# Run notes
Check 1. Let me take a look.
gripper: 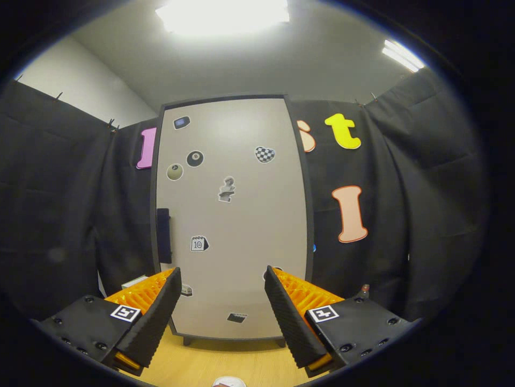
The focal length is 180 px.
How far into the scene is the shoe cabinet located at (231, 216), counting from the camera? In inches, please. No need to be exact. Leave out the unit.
15
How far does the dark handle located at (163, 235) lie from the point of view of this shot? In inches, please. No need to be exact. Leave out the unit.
13
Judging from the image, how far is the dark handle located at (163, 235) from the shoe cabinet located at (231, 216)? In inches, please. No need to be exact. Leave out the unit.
6
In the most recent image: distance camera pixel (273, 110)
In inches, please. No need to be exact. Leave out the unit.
17
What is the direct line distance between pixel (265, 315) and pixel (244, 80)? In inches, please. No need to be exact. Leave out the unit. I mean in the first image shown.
102
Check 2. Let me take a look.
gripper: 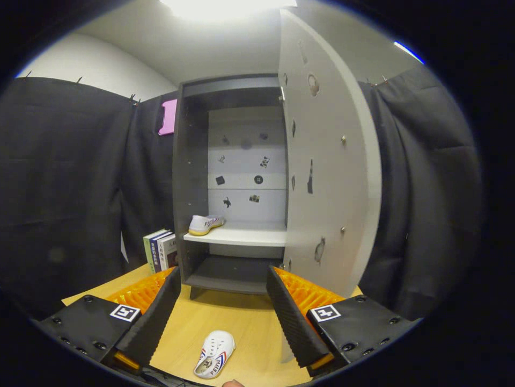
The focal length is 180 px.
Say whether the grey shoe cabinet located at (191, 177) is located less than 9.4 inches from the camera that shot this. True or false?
False.
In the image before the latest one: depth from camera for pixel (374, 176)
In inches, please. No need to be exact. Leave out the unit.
32
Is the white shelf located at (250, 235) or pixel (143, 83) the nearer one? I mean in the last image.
white shelf located at (250, 235)
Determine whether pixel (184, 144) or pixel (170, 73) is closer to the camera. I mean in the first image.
pixel (184, 144)
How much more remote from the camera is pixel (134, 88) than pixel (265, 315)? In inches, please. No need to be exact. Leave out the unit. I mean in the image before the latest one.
53
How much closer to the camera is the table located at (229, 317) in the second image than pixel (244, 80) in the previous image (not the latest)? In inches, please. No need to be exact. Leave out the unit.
58
